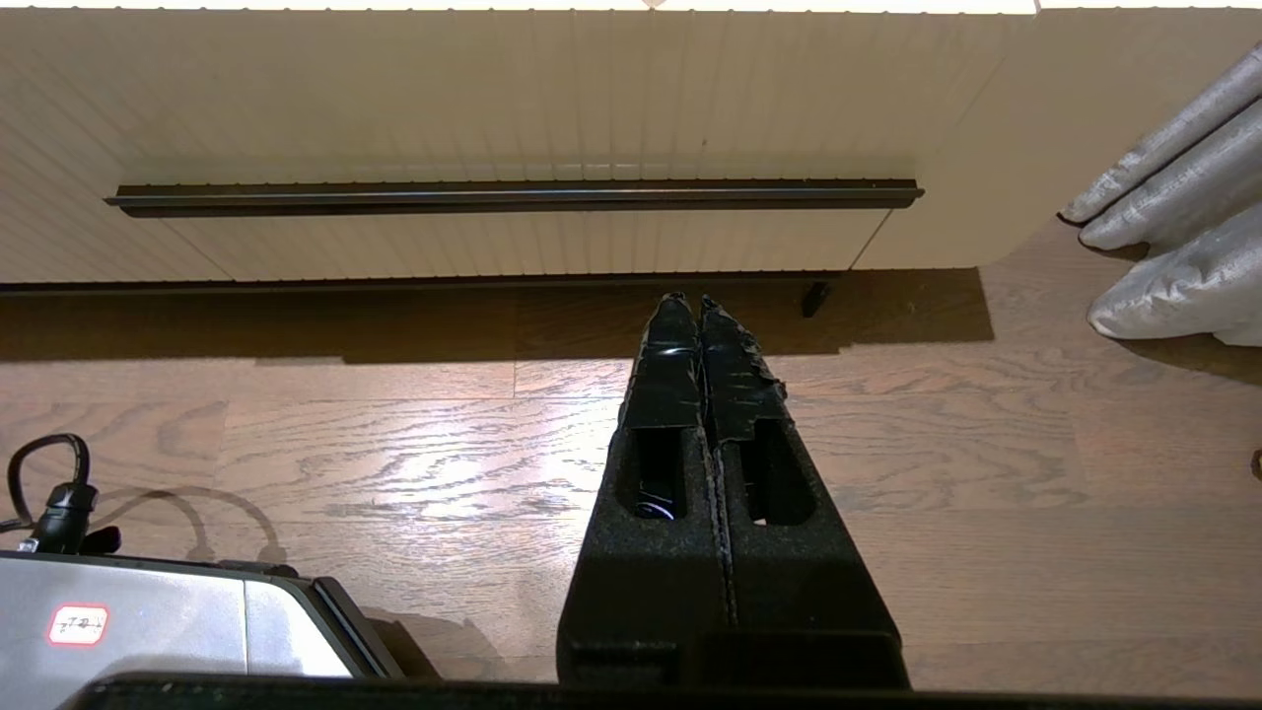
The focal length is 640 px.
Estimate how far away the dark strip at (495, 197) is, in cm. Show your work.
Physical span ≈ 59.2 cm
Opposite edges: (106, 202), (924, 192)
Span in the image = √((924 − 106)² + (202 − 192)²) = 818 px
Distance = focal length × physical span ÷ span in the image = 640 × 59.2 ÷ 818 = 46.3 cm
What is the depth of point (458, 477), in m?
0.671
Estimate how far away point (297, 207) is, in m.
0.468
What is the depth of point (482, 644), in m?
0.614
